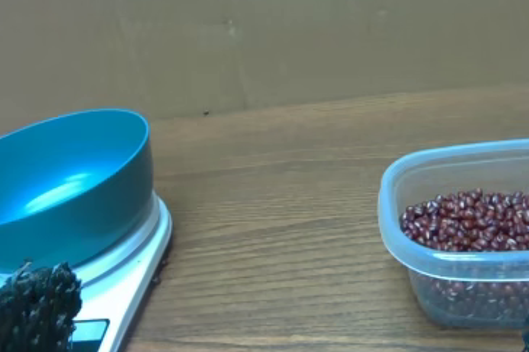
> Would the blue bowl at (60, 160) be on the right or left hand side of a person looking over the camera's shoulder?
Left
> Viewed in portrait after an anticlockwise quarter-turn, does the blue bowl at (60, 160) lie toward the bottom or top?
Bottom
